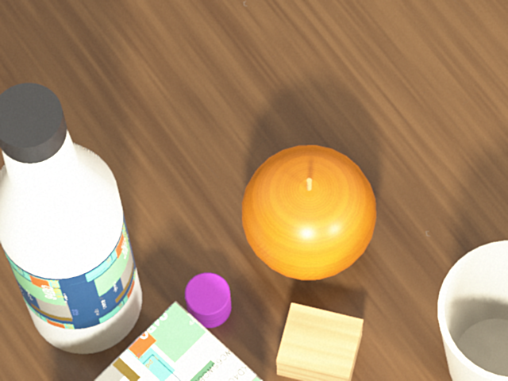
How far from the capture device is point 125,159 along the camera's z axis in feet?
3.327

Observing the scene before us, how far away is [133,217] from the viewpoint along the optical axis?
100.1 centimetres

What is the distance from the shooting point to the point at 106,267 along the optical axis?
87.8cm

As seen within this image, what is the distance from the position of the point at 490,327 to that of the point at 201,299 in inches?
6.00

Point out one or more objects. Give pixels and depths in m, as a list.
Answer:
- bottle (63,227): 0.829 m
- cylinder (208,299): 0.958 m

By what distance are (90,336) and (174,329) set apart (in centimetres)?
6.2

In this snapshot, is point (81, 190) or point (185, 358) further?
point (185, 358)

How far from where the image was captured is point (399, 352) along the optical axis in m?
0.967

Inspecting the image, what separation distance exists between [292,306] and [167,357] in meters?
0.084

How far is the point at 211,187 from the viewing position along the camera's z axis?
100.6 cm

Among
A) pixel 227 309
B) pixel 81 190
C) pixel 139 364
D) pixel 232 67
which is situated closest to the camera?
pixel 81 190

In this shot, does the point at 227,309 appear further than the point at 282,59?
No

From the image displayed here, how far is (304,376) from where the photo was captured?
0.955 metres

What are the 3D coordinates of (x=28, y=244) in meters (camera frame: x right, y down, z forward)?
(-0.102, 0.024, 0.838)

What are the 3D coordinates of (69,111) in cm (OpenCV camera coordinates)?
(-10.3, -4.4, 102.6)

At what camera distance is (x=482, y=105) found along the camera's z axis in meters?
1.022

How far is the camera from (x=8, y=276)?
98.9 cm

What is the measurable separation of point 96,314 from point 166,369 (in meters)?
0.050
